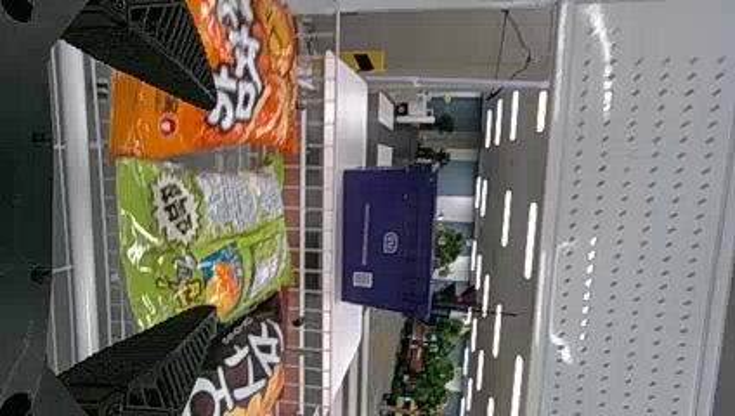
what depth is point (260,193) at
In mm, please. Just the number. Answer: 369
What distance is there between point (487,397) and the green bag at (205,231)? In mm, please. Just the number. Answer: 8833
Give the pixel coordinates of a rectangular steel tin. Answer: Not in this picture
checking depth order, point (248,368) or point (663,368) nearer the camera? Answer: point (248,368)
